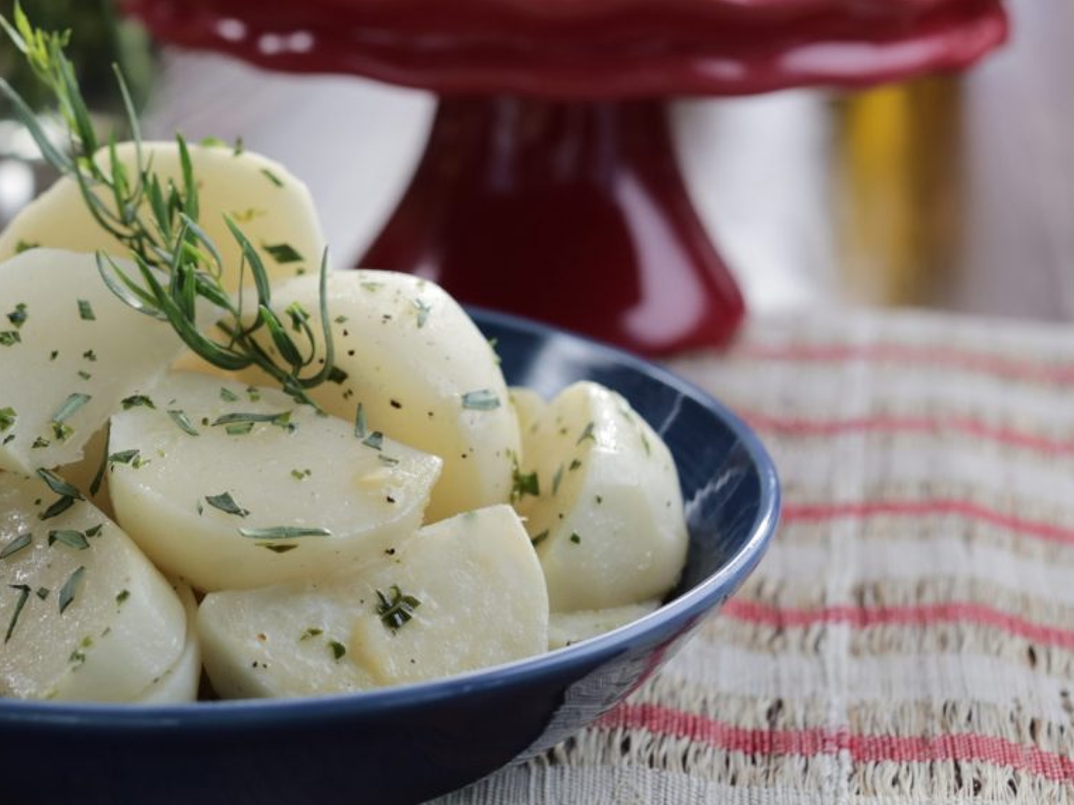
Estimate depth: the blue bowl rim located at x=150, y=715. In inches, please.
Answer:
approx. 20.7 in
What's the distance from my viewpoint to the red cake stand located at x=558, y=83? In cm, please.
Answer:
approx. 73.8 cm
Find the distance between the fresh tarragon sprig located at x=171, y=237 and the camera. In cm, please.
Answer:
approx. 59.2 cm
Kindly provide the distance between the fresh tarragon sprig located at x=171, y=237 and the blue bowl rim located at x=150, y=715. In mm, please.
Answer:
approx. 106 mm
